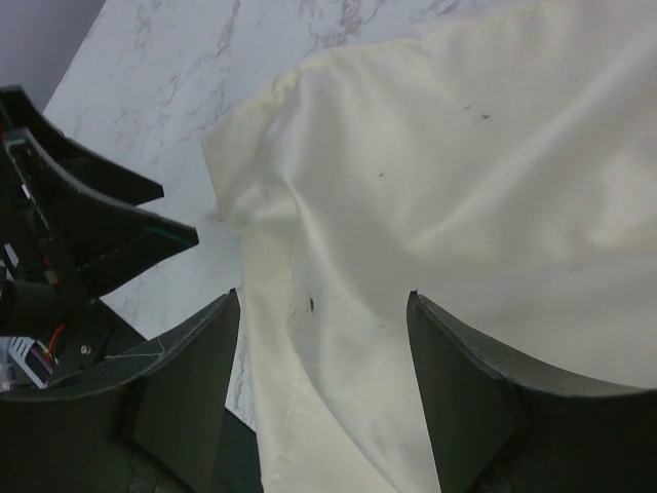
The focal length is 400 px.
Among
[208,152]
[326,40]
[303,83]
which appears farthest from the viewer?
[326,40]

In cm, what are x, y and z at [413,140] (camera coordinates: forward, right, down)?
(26.3, 5.7, -7.1)

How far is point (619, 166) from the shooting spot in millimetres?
229

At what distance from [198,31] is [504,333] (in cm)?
50.6

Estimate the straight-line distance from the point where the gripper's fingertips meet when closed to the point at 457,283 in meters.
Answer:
0.118

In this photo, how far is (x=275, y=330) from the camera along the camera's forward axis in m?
0.377

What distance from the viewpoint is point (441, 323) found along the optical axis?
11.1 cm

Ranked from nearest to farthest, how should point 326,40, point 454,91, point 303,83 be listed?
point 454,91 < point 303,83 < point 326,40

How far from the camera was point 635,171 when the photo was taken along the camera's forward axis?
22.7 cm

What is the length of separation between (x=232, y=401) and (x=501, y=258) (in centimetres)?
27.8

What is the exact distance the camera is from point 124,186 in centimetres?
32.3

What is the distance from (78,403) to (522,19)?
317mm

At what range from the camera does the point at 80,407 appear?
5.5 cm

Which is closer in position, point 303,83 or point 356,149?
point 356,149

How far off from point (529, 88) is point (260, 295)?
0.280m

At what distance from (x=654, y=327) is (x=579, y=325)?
3.6 cm

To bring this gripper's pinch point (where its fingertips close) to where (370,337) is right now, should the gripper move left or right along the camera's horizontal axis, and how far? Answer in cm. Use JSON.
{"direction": "right", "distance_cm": 2.7}

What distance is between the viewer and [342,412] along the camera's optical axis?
263mm

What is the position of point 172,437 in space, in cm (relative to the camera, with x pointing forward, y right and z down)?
(8.6, -3.3, 4.1)

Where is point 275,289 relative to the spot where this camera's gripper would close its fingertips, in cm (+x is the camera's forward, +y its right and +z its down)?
(23.7, -4.7, 1.9)

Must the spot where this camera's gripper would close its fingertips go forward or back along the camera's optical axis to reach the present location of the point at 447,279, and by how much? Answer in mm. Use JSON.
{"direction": "forward", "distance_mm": 89}

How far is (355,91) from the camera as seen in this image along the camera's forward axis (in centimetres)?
28.7

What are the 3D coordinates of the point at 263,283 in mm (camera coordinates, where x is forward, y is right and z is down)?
(392, -62, 36)

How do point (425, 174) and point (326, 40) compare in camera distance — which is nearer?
point (425, 174)

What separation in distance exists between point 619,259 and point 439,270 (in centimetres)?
9.8

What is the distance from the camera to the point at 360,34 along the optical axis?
415 mm
